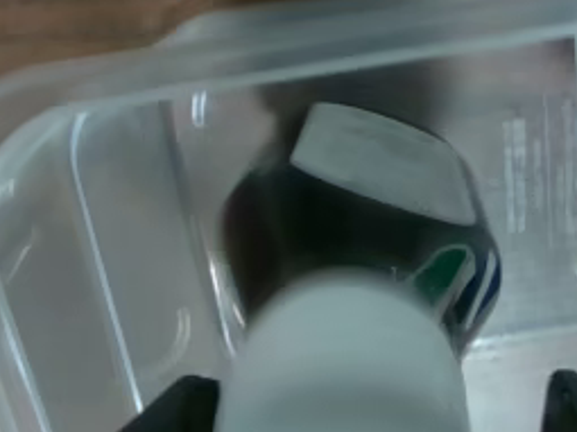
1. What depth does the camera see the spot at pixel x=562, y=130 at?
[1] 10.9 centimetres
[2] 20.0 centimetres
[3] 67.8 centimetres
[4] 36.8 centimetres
[2]
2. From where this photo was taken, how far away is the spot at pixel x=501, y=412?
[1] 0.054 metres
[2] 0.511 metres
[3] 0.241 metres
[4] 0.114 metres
[3]
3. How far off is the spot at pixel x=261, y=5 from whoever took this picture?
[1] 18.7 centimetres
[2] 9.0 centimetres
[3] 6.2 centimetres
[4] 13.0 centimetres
[1]
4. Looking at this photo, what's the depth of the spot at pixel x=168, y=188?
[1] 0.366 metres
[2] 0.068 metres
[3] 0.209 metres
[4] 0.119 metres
[3]
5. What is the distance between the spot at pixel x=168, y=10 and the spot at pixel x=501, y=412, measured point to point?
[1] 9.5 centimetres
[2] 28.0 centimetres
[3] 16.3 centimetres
[3]
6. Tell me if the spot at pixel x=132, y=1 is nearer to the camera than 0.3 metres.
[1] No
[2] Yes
[2]
